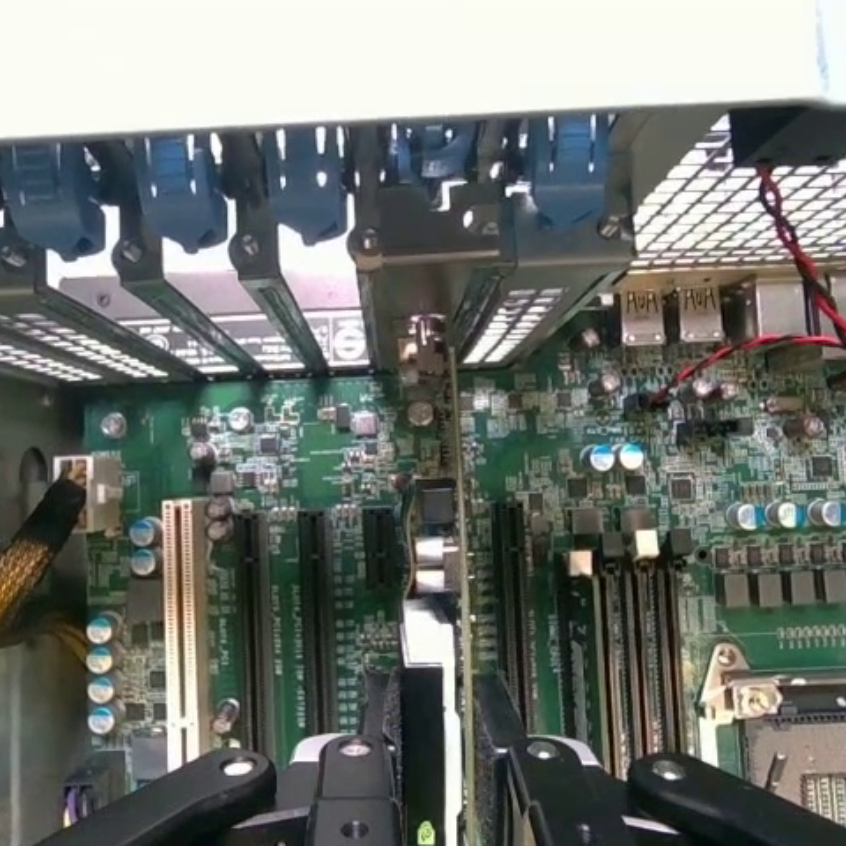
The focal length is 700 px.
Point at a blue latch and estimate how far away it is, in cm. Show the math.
Pixel: (177, 185)
Edge pixels: (141, 201), (217, 185)
Size in the image = sqrt((217 - 141)^2 + (201 - 185)^2) = 78 px
Actual size ≈ 1.2 cm
Depth = focal length * actual size / size in the image = 700 * 1.2 / 78 = 10.8 cm
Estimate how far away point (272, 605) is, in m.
0.22
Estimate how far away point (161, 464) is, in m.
0.22
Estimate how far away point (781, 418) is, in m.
0.22
